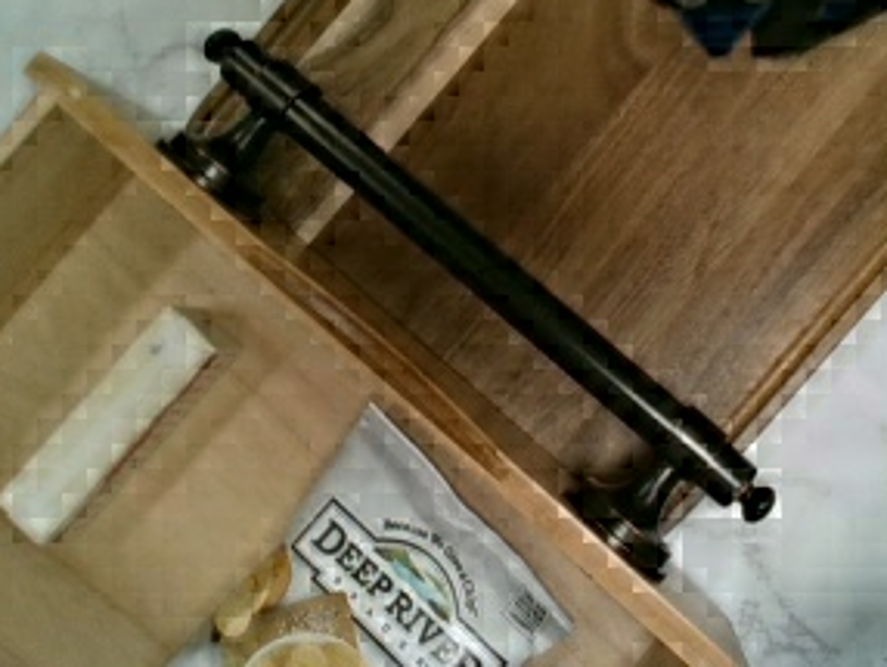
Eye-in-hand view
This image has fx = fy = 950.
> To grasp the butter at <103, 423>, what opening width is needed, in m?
Just about 0.029 m.
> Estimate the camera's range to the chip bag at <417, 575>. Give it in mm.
Approximately 410 mm.
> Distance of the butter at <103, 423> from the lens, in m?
I'd estimate 0.424 m.
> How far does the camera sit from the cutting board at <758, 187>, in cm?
About 44.4 cm from the camera.
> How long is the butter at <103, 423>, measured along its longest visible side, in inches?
It's about 4.6 in long.
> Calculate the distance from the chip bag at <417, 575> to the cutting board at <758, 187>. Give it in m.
Around 0.231 m.
